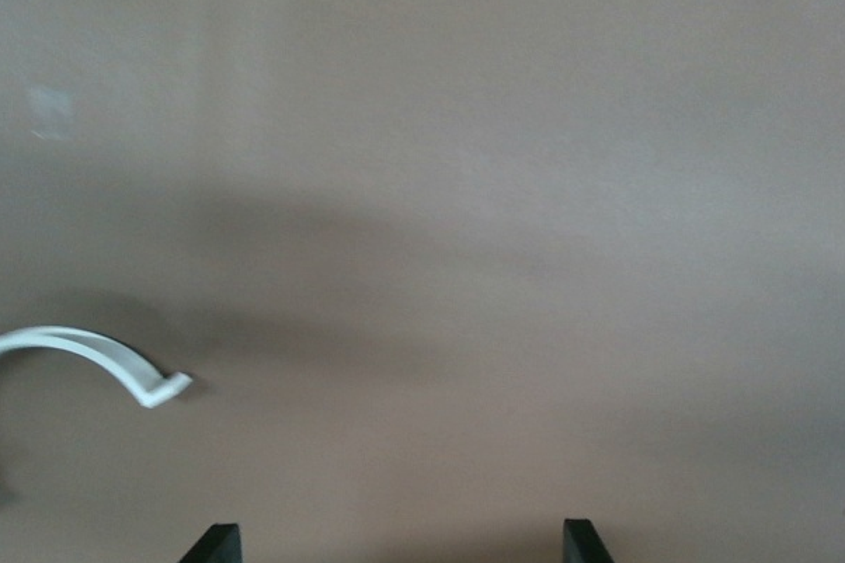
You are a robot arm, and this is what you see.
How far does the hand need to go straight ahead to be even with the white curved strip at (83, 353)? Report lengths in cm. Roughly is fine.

20 cm.

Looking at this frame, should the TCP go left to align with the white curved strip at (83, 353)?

Yes.

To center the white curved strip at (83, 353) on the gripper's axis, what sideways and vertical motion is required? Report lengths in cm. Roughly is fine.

Left 23 cm; up 3 cm.

